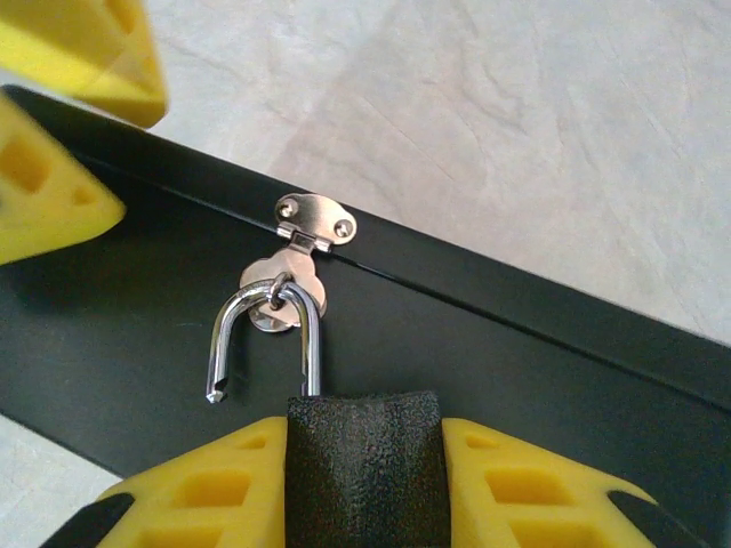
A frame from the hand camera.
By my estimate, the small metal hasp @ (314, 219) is 118 millimeters from the camera.
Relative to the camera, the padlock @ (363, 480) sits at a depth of 78 millimeters.
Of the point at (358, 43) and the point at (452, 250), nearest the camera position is the point at (452, 250).
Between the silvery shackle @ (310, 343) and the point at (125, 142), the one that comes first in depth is the silvery shackle @ (310, 343).
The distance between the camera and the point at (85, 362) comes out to 117 millimeters.
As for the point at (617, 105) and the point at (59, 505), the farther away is the point at (617, 105).
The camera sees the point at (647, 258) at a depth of 298 millimeters.
